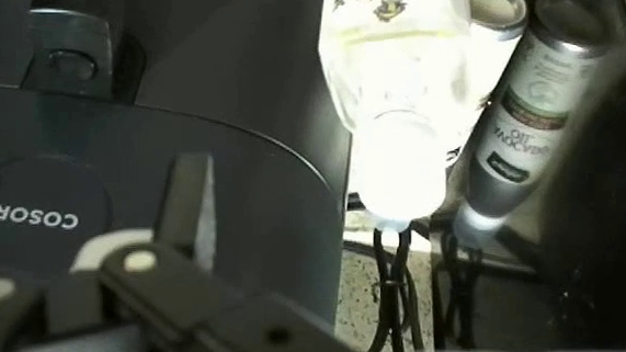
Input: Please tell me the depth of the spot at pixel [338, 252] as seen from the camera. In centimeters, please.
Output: 38.3 cm
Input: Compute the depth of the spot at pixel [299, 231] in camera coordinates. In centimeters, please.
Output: 34.7 cm
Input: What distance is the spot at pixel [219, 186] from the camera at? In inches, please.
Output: 13.1 in
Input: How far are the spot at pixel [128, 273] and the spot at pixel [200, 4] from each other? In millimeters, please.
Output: 297 mm
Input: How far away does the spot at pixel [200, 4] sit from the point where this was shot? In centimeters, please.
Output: 39.1 cm
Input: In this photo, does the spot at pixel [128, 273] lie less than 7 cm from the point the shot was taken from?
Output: no
